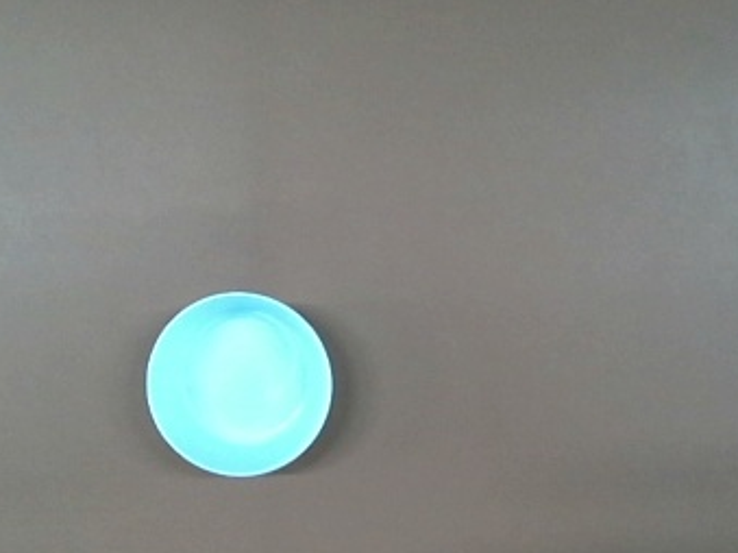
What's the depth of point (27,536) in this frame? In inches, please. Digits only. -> 22.6
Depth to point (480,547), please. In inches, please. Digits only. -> 22.8
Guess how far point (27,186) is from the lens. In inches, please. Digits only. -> 22.9
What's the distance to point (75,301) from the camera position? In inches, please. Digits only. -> 22.8
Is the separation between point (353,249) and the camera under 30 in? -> yes
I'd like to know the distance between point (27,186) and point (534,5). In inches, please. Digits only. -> 14.4
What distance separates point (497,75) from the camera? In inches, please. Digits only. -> 23.1
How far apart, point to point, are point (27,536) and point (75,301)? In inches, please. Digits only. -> 6.8
